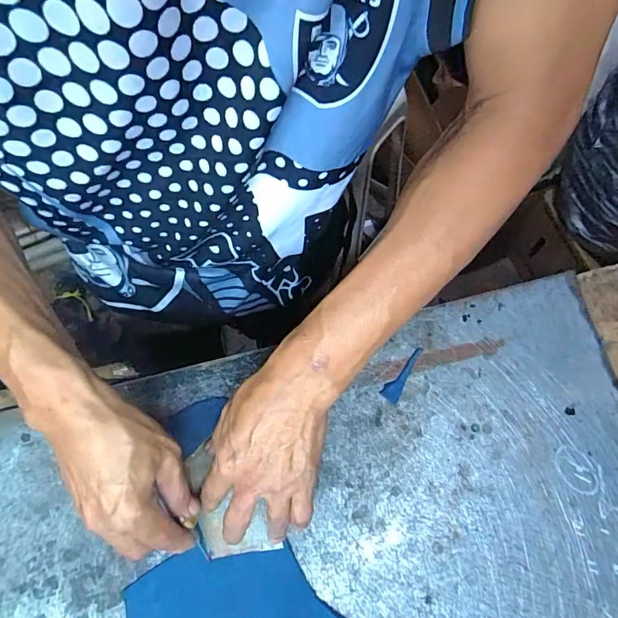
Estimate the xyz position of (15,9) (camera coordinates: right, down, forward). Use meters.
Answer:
(-0.117, -0.118, 0.167)

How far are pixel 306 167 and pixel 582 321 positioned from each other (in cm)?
33.5

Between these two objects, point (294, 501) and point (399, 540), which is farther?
point (399, 540)

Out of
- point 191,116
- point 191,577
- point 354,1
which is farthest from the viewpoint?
point 191,577

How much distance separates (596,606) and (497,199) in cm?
35.7

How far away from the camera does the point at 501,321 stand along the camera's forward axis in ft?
1.391

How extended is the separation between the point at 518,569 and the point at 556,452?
0.361 feet

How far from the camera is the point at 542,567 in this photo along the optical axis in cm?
35.1

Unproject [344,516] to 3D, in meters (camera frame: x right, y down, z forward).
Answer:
(0.032, 0.185, 0.360)

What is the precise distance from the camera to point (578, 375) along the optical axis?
0.400 metres

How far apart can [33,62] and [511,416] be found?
1.428 ft

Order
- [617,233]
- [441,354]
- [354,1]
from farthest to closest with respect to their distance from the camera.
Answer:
[617,233] → [441,354] → [354,1]

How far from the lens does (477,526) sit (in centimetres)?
36.1

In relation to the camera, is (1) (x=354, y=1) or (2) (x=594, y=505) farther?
(2) (x=594, y=505)

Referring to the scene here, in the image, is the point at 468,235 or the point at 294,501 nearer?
the point at 468,235

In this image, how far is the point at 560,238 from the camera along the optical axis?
3.980 ft

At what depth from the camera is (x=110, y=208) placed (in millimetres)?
300

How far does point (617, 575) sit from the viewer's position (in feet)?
1.135

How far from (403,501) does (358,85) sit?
0.333 m

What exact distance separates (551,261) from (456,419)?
106.3 centimetres

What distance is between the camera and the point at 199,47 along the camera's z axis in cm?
20.4

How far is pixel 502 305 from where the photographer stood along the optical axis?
1.410ft

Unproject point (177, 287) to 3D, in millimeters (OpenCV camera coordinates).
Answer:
(-152, -24, 476)
